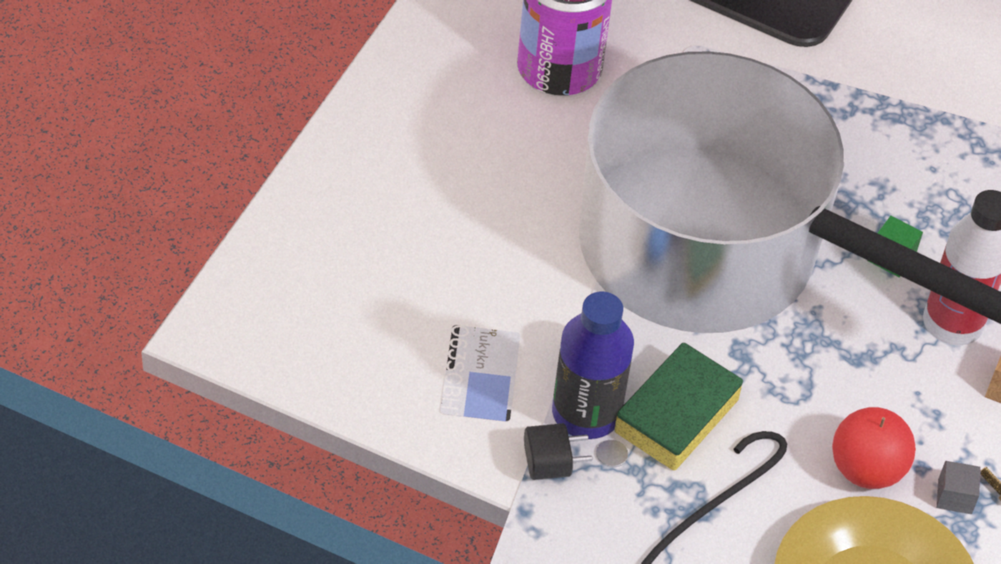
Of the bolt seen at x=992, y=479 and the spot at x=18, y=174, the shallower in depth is the bolt seen at x=992, y=479.
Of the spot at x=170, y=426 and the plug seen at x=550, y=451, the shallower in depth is the plug seen at x=550, y=451.
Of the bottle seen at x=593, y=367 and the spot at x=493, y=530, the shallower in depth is the bottle seen at x=593, y=367.
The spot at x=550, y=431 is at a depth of 1.77 meters.
